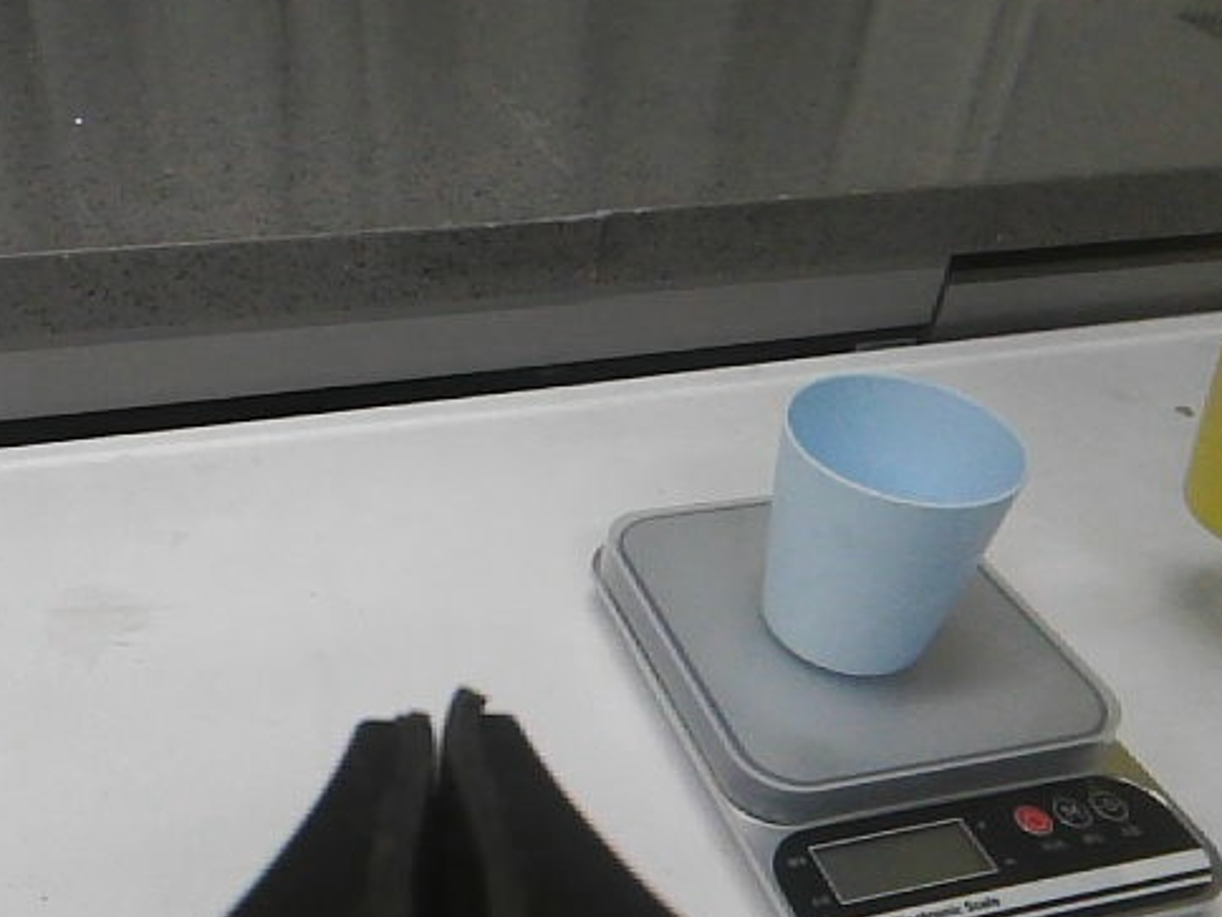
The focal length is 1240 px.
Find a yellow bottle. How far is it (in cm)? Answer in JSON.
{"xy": [1203, 498], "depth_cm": 47.2}
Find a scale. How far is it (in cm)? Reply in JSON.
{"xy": [940, 814], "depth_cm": 39.9}
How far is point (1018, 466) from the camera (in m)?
0.385
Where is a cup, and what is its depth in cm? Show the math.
Location: (872, 567)
Endpoints: (791, 649), (938, 387)
Apparent span = √((938 − 791)² + (649 − 387)²) = 300 px
Physical span ≈ 10.0 cm
Distance = focal length × physical span / apparent span = 1240 × 10.0 / 300 = 41.3 cm
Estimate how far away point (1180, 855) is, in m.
0.391
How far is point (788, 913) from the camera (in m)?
0.370
